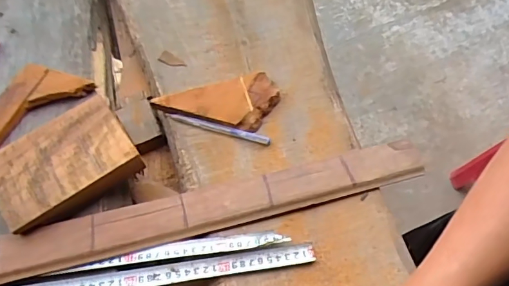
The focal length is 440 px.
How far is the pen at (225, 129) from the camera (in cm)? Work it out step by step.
Edges: (166, 114), (271, 141)
Physical size parallel to the image plane ≈ 13.7 cm
Apparent size = sqrt((271 - 166)^2 + (141 - 114)^2) = 108 px
Distance = focal length * physical size / apparent size = 440 * 13.7 / 108 = 55.8 cm
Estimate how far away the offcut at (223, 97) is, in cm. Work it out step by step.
Edges: (154, 107), (270, 78)
Physical size parallel to the image plane ≈ 15.7 cm
Apparent size = sqrt((270 - 154)^2 + (107 - 78)^2) = 120 px
Distance = focal length * physical size / apparent size = 440 * 15.7 / 120 = 57.6 cm
